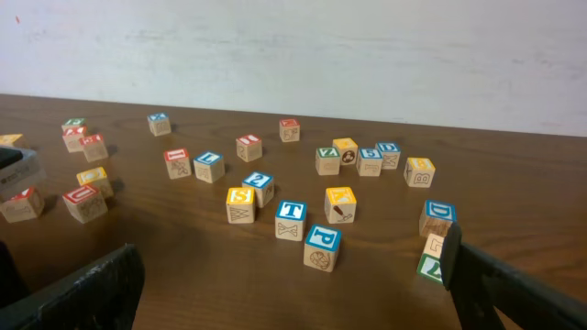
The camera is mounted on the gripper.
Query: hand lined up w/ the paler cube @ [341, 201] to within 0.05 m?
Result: No
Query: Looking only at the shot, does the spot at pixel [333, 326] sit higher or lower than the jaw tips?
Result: Lower
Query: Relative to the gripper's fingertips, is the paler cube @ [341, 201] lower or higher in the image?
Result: Higher
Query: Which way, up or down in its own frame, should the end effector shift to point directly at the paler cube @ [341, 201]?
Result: Down
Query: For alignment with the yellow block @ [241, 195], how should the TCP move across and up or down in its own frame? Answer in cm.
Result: Left: 5.8 cm; down: 10.5 cm
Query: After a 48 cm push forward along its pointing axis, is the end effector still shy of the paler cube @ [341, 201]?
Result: No
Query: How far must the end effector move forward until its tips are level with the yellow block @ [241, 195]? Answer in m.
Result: 0.226 m
